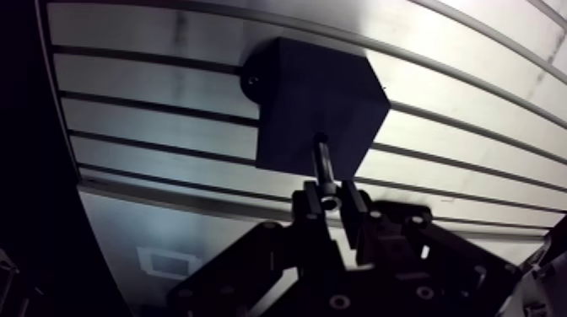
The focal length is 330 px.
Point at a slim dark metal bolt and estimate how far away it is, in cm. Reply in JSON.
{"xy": [322, 164], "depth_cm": 19.1}
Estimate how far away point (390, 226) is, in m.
0.129
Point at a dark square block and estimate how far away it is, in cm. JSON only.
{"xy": [313, 101], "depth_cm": 19.5}
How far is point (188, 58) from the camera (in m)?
0.250
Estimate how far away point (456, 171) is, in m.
0.336
